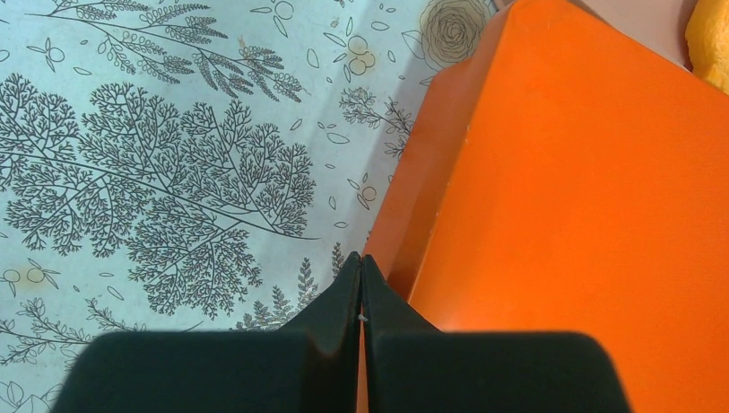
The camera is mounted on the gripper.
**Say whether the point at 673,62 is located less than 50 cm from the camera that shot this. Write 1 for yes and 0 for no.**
1

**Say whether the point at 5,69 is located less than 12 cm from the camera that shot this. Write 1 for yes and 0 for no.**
0

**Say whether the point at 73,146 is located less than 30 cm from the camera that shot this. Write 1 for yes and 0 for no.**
1

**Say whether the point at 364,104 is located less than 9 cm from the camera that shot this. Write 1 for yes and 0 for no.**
0

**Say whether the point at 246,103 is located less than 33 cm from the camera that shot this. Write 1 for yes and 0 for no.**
1

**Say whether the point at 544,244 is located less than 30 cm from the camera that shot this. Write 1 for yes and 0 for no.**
1

